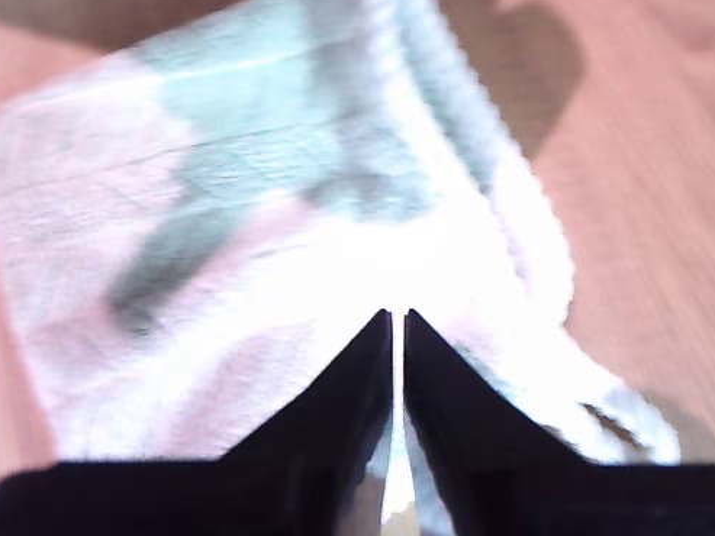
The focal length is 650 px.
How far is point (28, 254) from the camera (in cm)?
20.1
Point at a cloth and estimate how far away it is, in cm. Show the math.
Pixel: (292, 165)
Edge pixels: (48, 419), (540, 188)
Apparent size = √((540 − 48)² + (419 − 188)²) = 544 px
True size ≈ 16.4 cm
Depth = focal length × true size / apparent size = 650 × 16.4 / 544 = 19.6 cm
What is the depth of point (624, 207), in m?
0.21
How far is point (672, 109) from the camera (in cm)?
22.2
